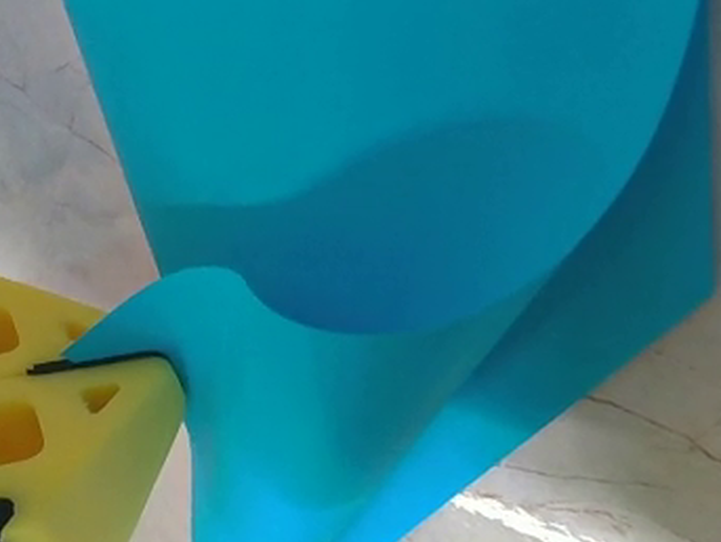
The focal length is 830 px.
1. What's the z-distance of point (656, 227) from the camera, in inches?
Roughly 3.2 inches from the viewpoint.
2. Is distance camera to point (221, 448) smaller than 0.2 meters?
yes
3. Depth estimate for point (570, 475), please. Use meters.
0.101 meters, roughly.
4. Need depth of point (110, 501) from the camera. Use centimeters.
That's 12.0 centimeters.
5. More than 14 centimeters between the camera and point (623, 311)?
no
